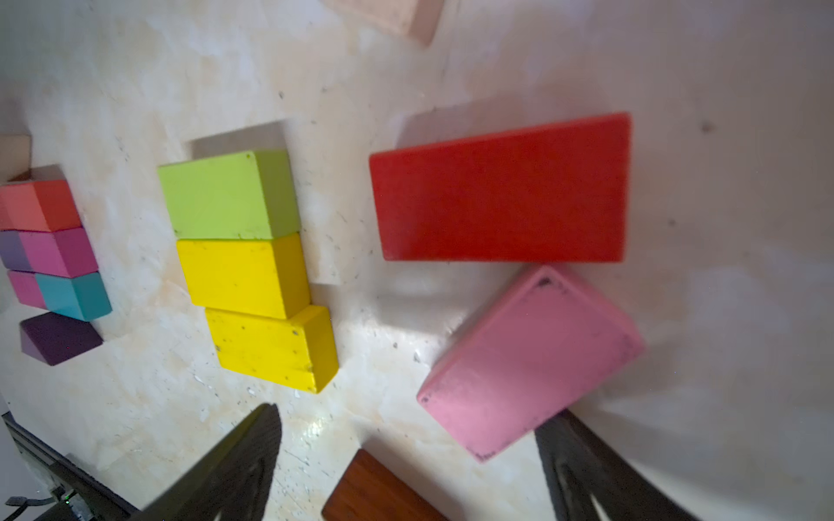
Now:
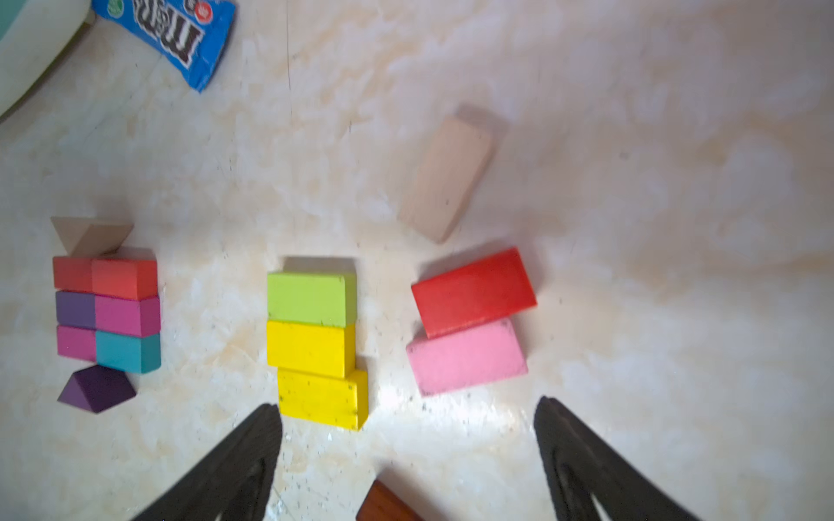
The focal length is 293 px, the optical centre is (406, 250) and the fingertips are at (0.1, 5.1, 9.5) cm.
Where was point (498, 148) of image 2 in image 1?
out of view
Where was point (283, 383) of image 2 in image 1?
[214, 328]
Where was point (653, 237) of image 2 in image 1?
out of view
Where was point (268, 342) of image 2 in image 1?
[184, 272]
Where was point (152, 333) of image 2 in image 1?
[85, 272]
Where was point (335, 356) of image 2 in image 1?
[268, 286]
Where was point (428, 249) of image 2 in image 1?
[399, 69]
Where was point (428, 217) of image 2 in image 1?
out of view
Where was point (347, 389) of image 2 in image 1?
[292, 336]
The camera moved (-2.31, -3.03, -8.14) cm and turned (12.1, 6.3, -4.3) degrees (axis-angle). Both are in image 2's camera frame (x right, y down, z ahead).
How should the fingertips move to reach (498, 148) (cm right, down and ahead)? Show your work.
Match in image 1: out of view, so can't triangulate
Depth by eye ≈ 16.4 cm
Right of the camera ≈ 5.2 cm
Down from the camera ≈ -5.4 cm
Offset = (right, down, depth) - fingertips = (5.2, -5.4, 16.4) - (0.1, 5.1, 9.5) = (5.1, -10.5, 6.9) cm
Is that point where the fingertips would close? no
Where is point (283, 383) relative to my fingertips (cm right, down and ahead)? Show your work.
Match in image 1: (214, 328)
Lens distortion: small
With the camera's turn undone = (214, 328) rotated by (-12.1, -6.3, 4.3) degrees = (136, 391)
Parallax in x = 136 - 283 = -147 px
Pixels from centre = 136 - 406 = -270 px
Depth = (focal length * move right - pixels from centre * move ahead) / parallax = (293 * (-2.31) - (-270) * (-8.14)) / (-147) = (-676.83 - 2197.8) / (-147) = -2874.63 / (-147) = 19.6 cm
Right of the camera ≈ -8.3 cm
Down from the camera ≈ 8.3 cm
Offset = (right, down, depth) - fingertips = (-8.3, 8.3, 19.6) - (0.1, 5.1, 9.5) = (-8.4, 3.2, 10.1) cm
Is that point where the fingertips would close? no
